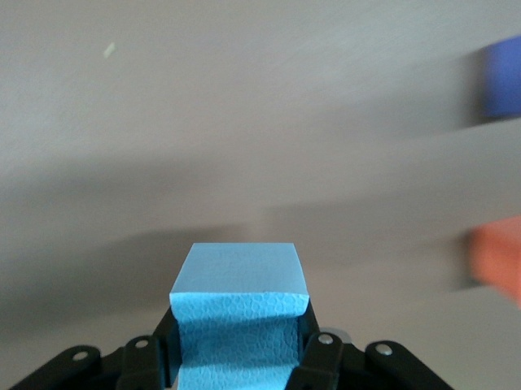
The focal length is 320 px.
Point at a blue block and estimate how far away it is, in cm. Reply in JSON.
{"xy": [238, 305], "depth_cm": 12.9}
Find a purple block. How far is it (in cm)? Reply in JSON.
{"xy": [501, 80], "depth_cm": 25.8}
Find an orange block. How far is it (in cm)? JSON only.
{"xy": [496, 258], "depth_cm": 28.6}
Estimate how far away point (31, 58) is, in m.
0.225
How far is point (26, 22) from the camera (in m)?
0.219
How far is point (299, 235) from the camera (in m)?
0.286
